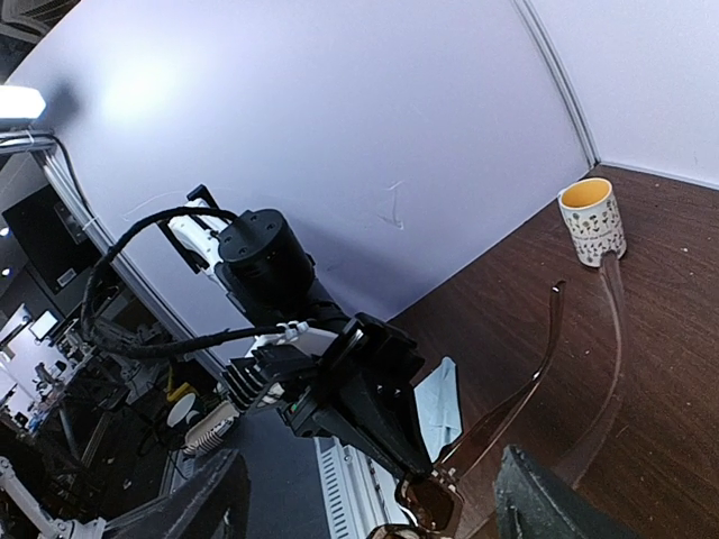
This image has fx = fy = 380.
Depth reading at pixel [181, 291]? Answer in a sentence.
It's 71.0 centimeters away.
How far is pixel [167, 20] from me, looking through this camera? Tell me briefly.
54.2 centimeters from the camera.
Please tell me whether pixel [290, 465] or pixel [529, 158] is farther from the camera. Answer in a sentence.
Pixel [529, 158] is more distant.
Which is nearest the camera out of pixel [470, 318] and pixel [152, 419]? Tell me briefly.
pixel [470, 318]
